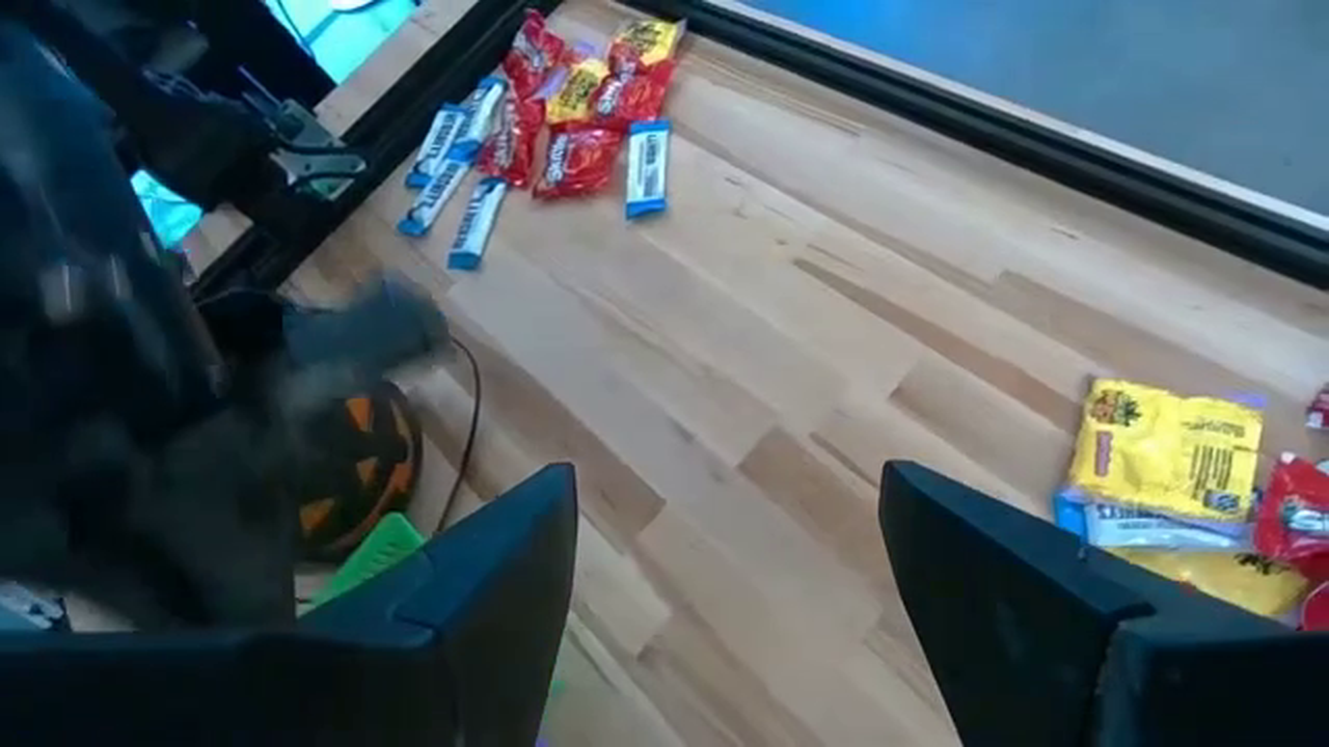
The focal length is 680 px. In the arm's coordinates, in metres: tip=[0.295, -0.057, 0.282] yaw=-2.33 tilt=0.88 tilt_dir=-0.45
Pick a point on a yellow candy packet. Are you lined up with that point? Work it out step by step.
Yellow candy packet: pixel (1253, 582)
Spot straight below the gripper: (884, 644)
Gap right in the picture: about 0.168 m
Gap up in the picture: about 0.022 m
Picture right, in the arm's axes = (cos(yaw), sin(yaw)) = (cos(-2.33), sin(-2.33)) = (-0.688, -0.725)
Picture up, in the arm's axes = (-sin(yaw), cos(yaw)) = (0.725, -0.688)
Move = gap right * picture right + gap up * picture up = 0.168 * (-0.688, -0.725) + 0.022 * (0.725, -0.688) = (-0.100, -0.137) m
Target = tip + move = (0.295, -0.057) + (-0.100, -0.137) = (0.195, -0.194) m
Distance to move = sqrt((-0.100)^2 + (-0.137)^2) = 0.170 m
Lined up (within 0.02 m)? 0.170 >= 0.02, so no
